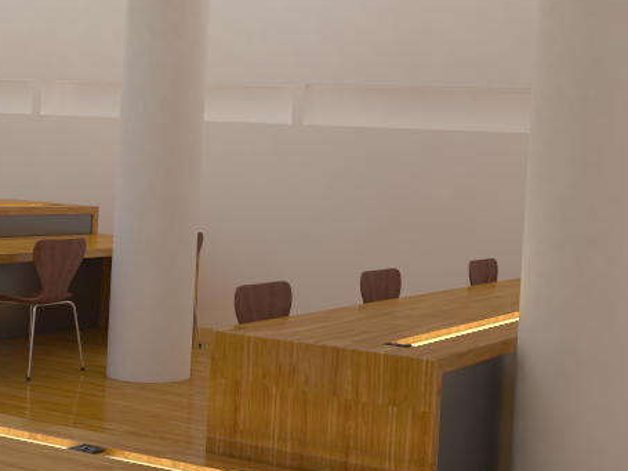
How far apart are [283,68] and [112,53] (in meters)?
1.41

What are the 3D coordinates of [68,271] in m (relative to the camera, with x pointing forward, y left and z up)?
(6.27, 1.25, -0.18)

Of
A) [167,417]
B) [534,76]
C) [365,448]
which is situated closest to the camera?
[365,448]

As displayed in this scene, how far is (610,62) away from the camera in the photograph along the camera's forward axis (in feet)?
11.9

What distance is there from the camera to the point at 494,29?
23.6 feet

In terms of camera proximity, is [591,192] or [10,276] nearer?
[591,192]

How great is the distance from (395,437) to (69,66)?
5886mm

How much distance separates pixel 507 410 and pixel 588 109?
104 centimetres

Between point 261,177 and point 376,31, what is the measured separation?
1231 mm

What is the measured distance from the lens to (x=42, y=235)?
7.56m

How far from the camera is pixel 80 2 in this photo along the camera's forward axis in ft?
28.6

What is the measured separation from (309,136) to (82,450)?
14.1 ft

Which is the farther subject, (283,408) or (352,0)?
(352,0)

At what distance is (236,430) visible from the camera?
378cm

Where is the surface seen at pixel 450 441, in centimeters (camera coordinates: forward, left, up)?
(362, -40, -60)

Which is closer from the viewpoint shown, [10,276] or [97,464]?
[97,464]

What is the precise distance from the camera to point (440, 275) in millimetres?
7397

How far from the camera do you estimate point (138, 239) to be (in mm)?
6137

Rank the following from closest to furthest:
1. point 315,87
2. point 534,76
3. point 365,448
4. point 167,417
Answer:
point 365,448, point 534,76, point 167,417, point 315,87

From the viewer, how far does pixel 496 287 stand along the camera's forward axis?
5.65m

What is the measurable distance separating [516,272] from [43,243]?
2.75m

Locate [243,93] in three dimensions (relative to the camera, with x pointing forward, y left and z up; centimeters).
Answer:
(831, 48, 97)

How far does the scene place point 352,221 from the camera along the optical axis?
303 inches
